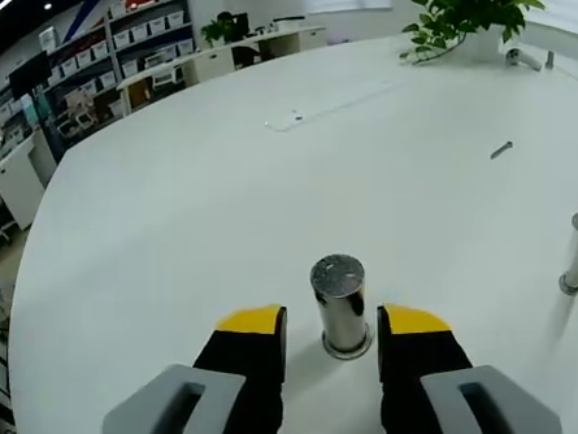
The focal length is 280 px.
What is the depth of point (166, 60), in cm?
364.1
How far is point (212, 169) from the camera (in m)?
0.30
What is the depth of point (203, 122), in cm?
44.3
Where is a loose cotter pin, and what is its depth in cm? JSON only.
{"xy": [502, 148], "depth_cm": 26.8}
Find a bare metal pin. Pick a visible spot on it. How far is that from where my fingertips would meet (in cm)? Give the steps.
Where the fingertips would meet: at (335, 316), depth ≈ 11.6 cm
Bare metal pin: at (338, 306), depth ≈ 9.3 cm
Ahead = object depth - fingertip depth = 9.3 - 11.6 = -2.3 cm
Right of the fingertips ≈ 0.0 cm
Down from the fingertips ≈ -1.6 cm
Distance = √(ahead² + right² + down²) = √((-2.3)² + 0.0² + (-1.6)²) = 2.8 cm
